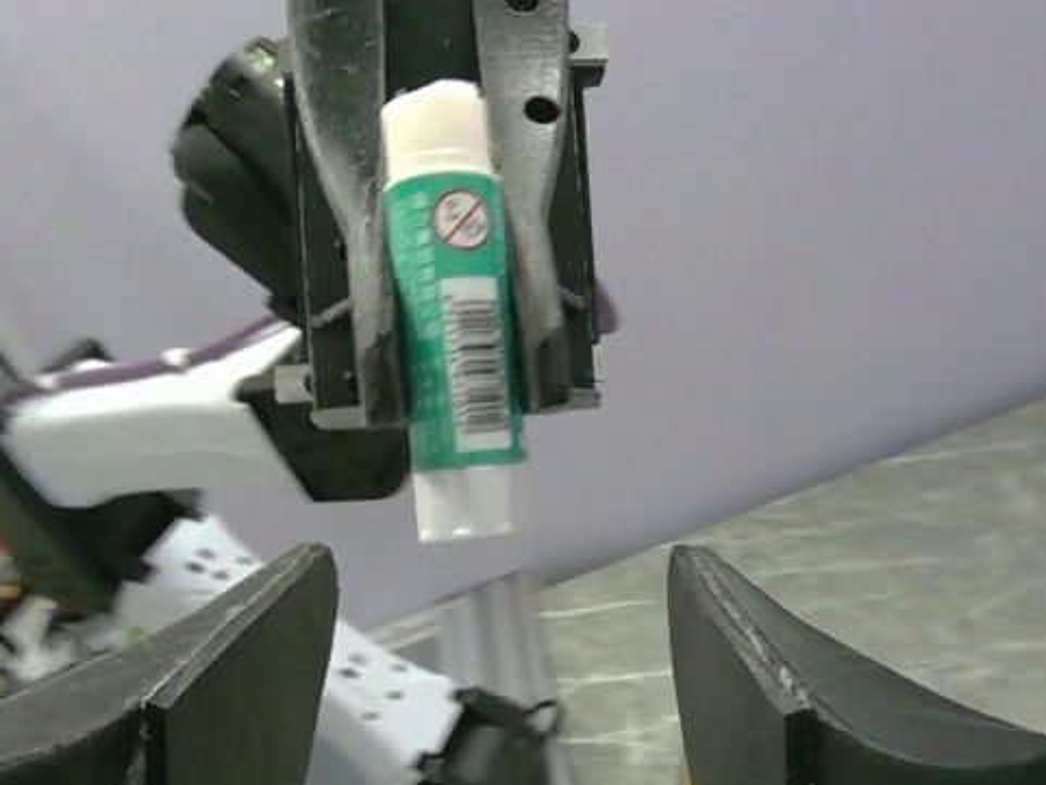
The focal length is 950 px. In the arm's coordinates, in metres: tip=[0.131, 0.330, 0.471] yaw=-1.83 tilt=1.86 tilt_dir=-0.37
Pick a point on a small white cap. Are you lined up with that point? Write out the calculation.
Small white cap: pixel (466, 501)
Going straight down, the gripper lands at: (502, 566)
Error right in the picture: about -0.003 m
Error up in the picture: about 0.007 m
Picture right, in the arm's axes = (cos(yaw), sin(yaw)) = (cos(-1.83), sin(-1.83)) = (-0.256, -0.967)
Picture up, in the arm's axes = (-sin(yaw), cos(yaw)) = (0.967, -0.256)
Move = error right * picture right + error up * picture up = -0.003 * (-0.256, -0.967) + 0.007 * (0.967, -0.256) = (0.008, 0.001) m
New position = tip + move = (0.131, 0.330) + (0.008, 0.001) = (0.139, 0.331) m
Distance to move = sqrt(0.008^2 + 0.001^2) = 0.008 m
Lined up (within 0.02 m)? 0.008 < 0.02, so yes
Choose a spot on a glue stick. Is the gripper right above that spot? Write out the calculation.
Glue stick: pixel (449, 246)
Going straight down, the gripper lands at: (502, 566)
Error right in the picture: about 0.005 m, after correcting for the viewing angle (in raw pixels, the point is left of the landing spot)
Error up in the picture: about 0.030 m
Picture right, in the arm's axes = (cos(yaw), sin(yaw)) = (cos(-1.83), sin(-1.83)) = (-0.256, -0.967)
Picture up, in the arm's axes = (-sin(yaw), cos(yaw)) = (0.967, -0.256)
Move = error right * picture right + error up * picture up = 0.005 * (-0.256, -0.967) + 0.030 * (0.967, -0.256) = (0.028, -0.013) m
New position = tip + move = (0.131, 0.330) + (0.028, -0.013) = (0.159, 0.317) m
Distance to move = sqrt(0.028^2 + (-0.013)^2) = 0.031 m
Lined up (within 0.02 m)? 0.031 >= 0.02, so no
